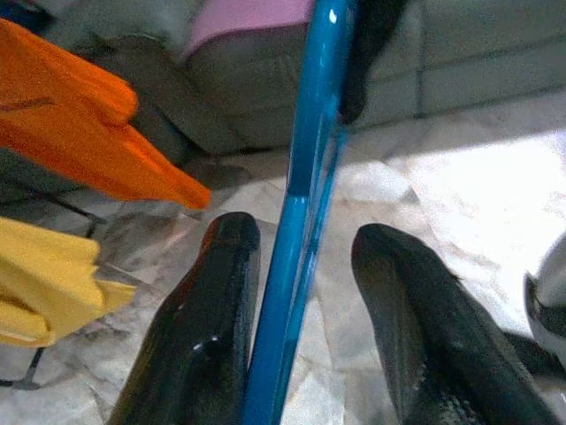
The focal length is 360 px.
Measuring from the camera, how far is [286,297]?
88mm

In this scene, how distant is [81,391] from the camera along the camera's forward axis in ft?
2.956

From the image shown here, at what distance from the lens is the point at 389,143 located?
1.059 meters

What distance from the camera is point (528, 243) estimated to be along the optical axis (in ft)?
2.593

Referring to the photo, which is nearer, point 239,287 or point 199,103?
point 239,287

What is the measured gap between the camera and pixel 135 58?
0.861 metres

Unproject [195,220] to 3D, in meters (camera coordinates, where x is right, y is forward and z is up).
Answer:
(-0.270, 1.084, -0.029)

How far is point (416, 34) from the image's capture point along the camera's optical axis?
2.565ft

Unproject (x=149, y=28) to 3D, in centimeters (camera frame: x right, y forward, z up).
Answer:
(-31.0, 81.4, 41.5)

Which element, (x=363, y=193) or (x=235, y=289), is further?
(x=363, y=193)

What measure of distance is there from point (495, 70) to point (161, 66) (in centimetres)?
82.6

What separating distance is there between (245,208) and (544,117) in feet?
2.749

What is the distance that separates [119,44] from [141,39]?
5.7 centimetres

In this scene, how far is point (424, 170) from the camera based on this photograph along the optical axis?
0.972 meters

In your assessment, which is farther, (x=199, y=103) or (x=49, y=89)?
(x=199, y=103)

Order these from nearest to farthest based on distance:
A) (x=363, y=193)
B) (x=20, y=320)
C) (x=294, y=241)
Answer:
(x=294, y=241)
(x=20, y=320)
(x=363, y=193)

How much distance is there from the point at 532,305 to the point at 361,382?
419 millimetres

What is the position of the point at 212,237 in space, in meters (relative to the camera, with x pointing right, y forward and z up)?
(-0.018, 0.087, -0.006)

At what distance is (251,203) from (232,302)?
0.988 metres

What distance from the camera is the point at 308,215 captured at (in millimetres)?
108

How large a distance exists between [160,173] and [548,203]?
0.937m

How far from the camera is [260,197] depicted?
105.0 cm

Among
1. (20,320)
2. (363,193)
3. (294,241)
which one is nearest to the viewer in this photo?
(294,241)
